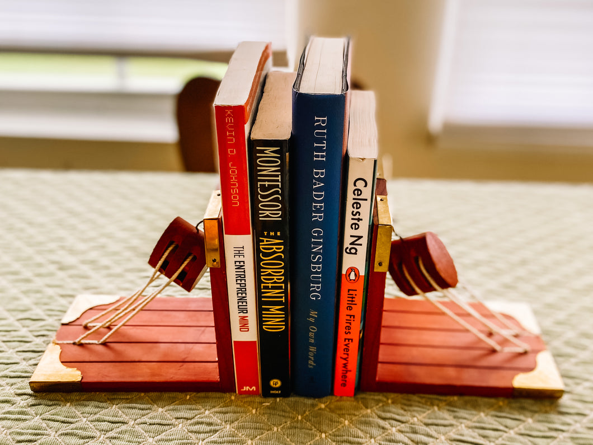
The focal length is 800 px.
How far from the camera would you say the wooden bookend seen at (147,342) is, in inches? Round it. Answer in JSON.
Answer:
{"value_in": 28}
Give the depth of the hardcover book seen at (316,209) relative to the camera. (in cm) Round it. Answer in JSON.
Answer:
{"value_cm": 60}
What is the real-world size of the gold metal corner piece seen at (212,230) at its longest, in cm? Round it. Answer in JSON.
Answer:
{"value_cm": 6}
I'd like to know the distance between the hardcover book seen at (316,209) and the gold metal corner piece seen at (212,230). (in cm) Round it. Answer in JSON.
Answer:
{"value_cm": 8}
